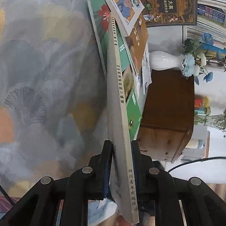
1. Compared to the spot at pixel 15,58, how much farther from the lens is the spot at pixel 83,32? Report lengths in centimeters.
7.8 centimeters
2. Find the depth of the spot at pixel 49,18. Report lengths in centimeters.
11.5 centimeters
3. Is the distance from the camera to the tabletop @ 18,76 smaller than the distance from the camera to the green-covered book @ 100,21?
yes
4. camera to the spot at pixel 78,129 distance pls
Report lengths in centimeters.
20.3 centimeters
